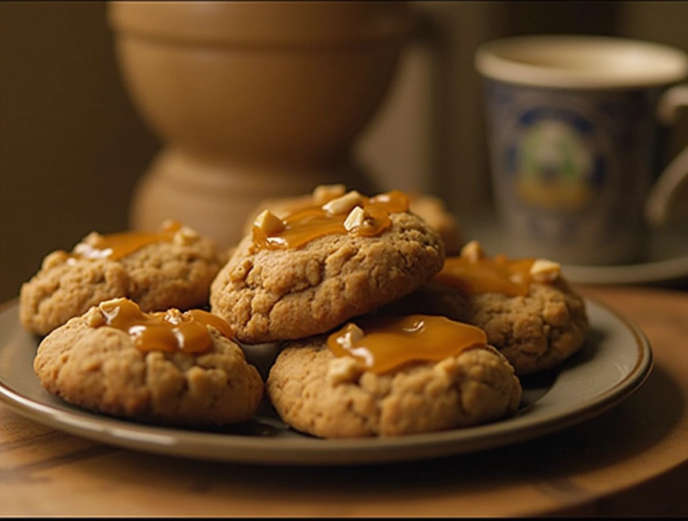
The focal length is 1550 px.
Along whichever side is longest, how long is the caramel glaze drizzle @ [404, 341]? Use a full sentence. The longest measurement of the caramel glaze drizzle @ [404, 341] is around 4.6 centimetres.
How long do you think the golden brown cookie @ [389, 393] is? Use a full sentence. The estimated length of the golden brown cookie @ [389, 393] is 7.2 centimetres.
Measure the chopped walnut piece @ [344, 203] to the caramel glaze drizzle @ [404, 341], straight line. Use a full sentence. The estimated distance from the caramel glaze drizzle @ [404, 341] to the chopped walnut piece @ [344, 203] is 6.4 centimetres.
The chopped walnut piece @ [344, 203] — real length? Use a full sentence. At its longest, the chopped walnut piece @ [344, 203] measures roughly 1.3 centimetres.
